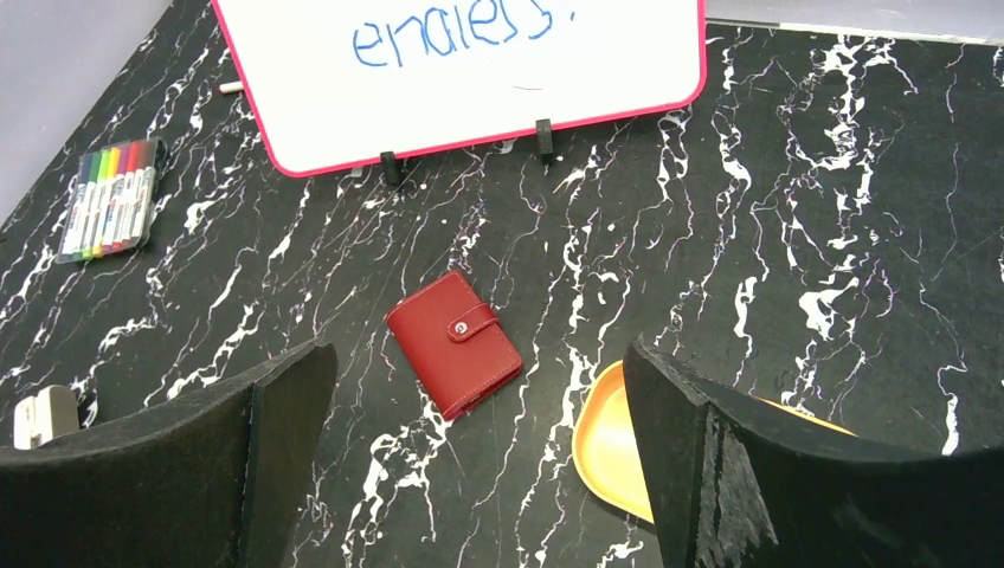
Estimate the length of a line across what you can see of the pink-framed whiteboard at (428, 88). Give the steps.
Actual size ≈ 42.0 cm
Endpoints: (245, 88), (701, 88)
Size in pixels = 701 − 245 = 456 px
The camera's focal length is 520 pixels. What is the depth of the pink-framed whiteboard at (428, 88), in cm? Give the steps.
Distance from the camera = focal length × actual size ÷ size in pixels = 520 × 42.0 ÷ 456 = 47.9 cm
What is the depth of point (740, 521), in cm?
7.8
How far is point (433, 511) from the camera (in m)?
0.386
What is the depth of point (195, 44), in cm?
67.5
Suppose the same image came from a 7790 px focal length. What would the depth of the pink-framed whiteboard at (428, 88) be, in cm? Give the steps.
Distance from the camera = focal length × actual size ÷ size in pixels = 7790 × 42.0 ÷ 456 = 717.5 cm
